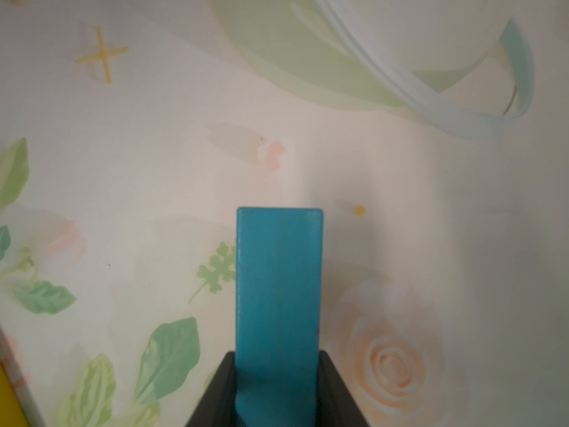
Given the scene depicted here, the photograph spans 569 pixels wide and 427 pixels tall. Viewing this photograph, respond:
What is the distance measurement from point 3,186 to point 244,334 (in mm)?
182

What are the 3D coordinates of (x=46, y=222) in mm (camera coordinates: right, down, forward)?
(-146, 5, 141)

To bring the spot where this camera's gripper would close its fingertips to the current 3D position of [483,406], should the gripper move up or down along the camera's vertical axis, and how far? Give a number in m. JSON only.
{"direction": "down", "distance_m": 0.051}

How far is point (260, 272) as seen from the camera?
0.081 metres

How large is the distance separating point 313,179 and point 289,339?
89 millimetres

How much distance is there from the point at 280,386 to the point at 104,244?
0.423ft

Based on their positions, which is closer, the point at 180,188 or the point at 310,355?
the point at 310,355

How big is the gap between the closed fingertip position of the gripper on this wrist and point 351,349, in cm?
6.4

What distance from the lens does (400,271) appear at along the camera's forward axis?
0.470 ft

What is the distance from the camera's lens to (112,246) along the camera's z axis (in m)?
0.140

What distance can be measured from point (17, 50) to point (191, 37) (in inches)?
4.36

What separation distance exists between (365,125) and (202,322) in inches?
5.80

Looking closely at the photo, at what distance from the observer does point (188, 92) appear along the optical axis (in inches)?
5.87

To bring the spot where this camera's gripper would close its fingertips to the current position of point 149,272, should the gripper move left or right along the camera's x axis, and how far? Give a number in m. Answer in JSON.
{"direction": "left", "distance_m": 0.078}

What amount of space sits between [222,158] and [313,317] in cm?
10.2

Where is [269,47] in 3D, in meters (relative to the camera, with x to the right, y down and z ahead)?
(-0.010, -0.096, 0.151)

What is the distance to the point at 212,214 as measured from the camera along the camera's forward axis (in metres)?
0.143

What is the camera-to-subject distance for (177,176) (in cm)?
14.4

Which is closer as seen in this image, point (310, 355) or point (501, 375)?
point (310, 355)

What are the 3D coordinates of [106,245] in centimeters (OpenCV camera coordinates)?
(-10.8, 1.8, 14.0)

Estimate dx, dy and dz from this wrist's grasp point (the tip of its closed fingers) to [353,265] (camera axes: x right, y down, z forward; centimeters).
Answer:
(4.3, -2.4, 4.8)

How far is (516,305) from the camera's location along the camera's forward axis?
145 mm

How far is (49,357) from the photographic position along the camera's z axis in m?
0.135

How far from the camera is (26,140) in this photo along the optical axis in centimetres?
14.6

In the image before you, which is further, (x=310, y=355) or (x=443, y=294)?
(x=443, y=294)
